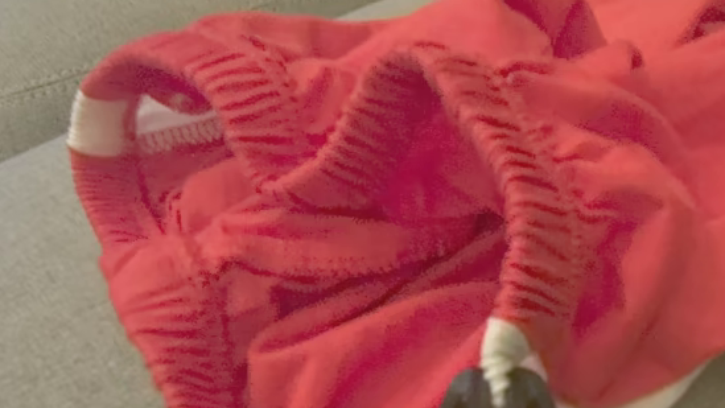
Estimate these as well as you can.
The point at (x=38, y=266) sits 199mm from the camera.
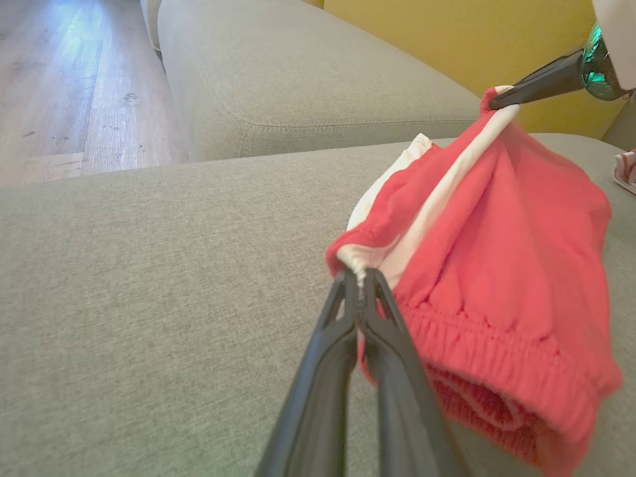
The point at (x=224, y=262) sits 190mm from the camera.
